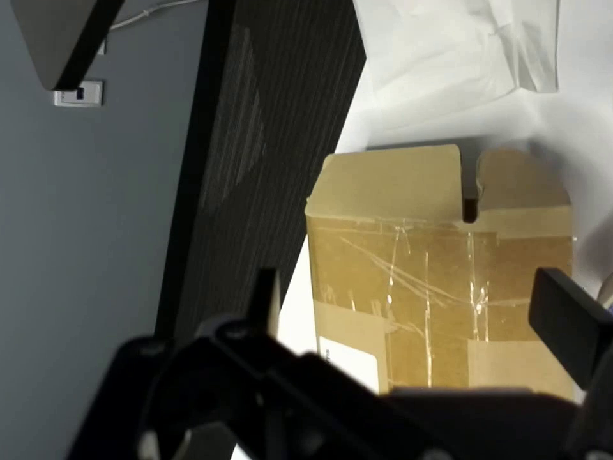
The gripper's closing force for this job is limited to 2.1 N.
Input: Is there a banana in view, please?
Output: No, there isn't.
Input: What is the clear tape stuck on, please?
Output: The cardboard box
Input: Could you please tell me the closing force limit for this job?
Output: 2.1 N
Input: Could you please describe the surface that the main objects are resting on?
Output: They are resting on a plain white surface, with a dark carpeted floor beyond its edge.
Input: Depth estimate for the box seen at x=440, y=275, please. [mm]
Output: about 213 mm
